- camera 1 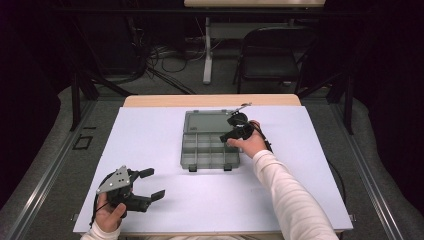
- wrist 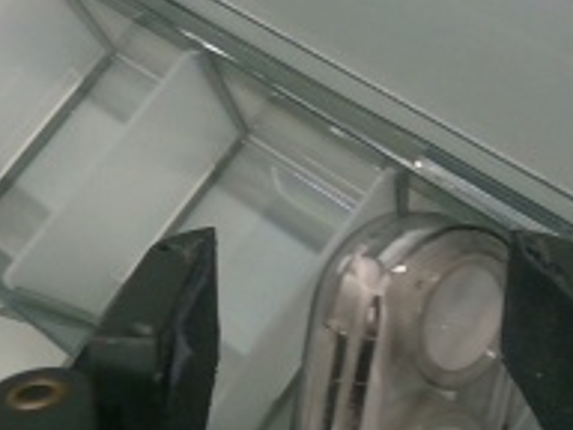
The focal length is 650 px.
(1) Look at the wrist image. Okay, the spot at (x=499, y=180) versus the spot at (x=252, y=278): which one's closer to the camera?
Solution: spot at (x=499, y=180)
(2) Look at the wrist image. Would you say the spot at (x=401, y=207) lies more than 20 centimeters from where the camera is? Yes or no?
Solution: No
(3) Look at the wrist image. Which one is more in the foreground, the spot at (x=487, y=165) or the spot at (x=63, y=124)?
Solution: spot at (x=487, y=165)
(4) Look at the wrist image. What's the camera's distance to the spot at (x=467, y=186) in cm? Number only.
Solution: 12.5
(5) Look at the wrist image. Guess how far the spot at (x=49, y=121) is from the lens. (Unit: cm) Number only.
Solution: 18.2
